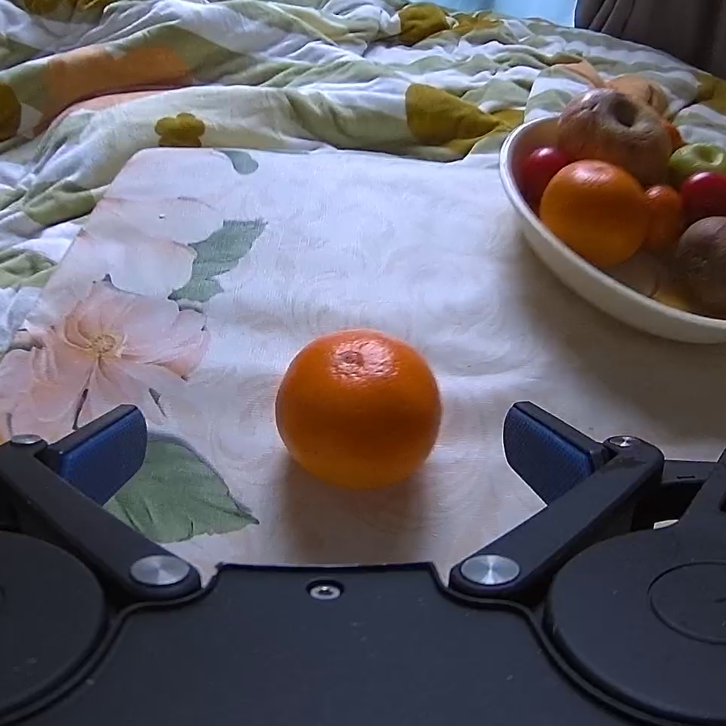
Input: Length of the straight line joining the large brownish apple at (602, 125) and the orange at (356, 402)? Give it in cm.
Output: 21.8 centimeters
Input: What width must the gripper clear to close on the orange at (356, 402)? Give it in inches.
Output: 2.2 inches
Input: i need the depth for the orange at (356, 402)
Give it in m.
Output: 0.174 meters
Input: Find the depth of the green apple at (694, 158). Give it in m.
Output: 0.279 meters
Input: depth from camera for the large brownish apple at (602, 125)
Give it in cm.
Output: 27.8 centimeters
